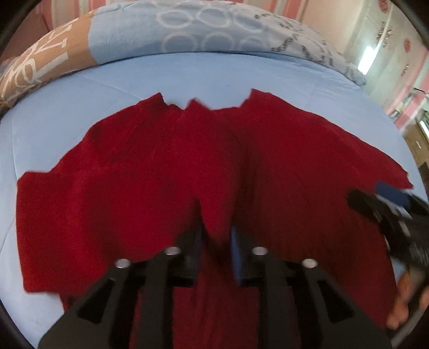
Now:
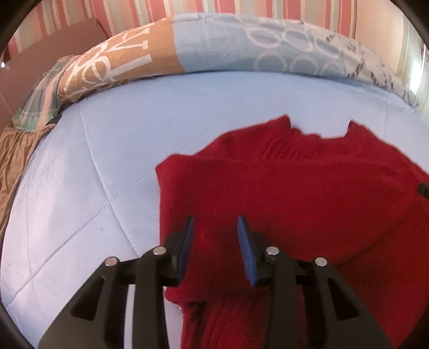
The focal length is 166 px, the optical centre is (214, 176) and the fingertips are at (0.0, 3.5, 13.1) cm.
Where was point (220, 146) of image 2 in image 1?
[88, 138]
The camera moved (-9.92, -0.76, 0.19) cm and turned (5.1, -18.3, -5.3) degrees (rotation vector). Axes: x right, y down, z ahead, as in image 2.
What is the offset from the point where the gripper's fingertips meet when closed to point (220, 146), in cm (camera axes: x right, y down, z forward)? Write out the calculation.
Same point in image 1: (88, 138)
Lens distortion: too large to triangulate
Estimated depth ≈ 19.7 cm
Right of the camera = (x − centre x) × depth / focal length = (220 − 214) × 19.7 / 166 = 0.7 cm
Down from the camera = (y − centre y) × depth / focal length = (146 − 176) × 19.7 / 166 = -3.6 cm
Offset = (right, down, depth) − fingertips = (0.7, -3.6, 19.7) − (0.0, 3.5, 13.1) = (0.7, -7.1, 6.6) cm
Is that point where the fingertips would close? no
